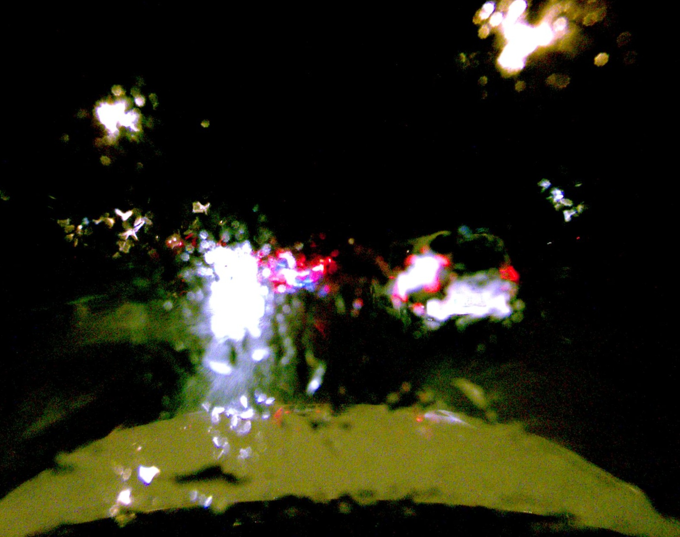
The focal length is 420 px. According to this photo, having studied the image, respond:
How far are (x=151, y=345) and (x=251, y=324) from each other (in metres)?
3.85

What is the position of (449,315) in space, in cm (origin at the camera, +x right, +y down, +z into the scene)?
(166, 71, 649)

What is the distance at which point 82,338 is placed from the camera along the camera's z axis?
847 cm

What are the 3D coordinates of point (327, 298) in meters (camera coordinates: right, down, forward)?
(-0.37, 0.91, 12.72)

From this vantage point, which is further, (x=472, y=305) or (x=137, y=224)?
(x=137, y=224)

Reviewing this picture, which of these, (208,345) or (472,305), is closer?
(472,305)

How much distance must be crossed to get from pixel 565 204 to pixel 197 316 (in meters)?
65.2

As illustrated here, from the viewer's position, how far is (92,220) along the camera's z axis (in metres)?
18.4

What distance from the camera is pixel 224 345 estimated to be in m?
7.36

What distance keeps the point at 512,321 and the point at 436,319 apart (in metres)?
1.06

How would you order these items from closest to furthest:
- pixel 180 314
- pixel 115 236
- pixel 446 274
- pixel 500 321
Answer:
pixel 500 321
pixel 446 274
pixel 180 314
pixel 115 236

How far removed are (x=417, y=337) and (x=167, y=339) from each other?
15.7 ft

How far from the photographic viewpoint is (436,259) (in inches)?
259

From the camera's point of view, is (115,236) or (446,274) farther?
(115,236)

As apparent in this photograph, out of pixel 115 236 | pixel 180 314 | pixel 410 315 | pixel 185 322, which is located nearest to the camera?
pixel 410 315

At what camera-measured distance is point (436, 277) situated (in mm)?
6500

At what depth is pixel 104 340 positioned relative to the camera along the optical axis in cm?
809

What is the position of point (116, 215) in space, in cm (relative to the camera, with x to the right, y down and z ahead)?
(-1570, -365, 2807)

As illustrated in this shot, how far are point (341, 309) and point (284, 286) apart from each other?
1870mm

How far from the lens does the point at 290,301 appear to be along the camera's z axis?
12.5 meters

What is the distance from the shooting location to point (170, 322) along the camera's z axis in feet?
33.9

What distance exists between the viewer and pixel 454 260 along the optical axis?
6.46 meters

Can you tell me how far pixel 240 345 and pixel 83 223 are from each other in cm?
1449
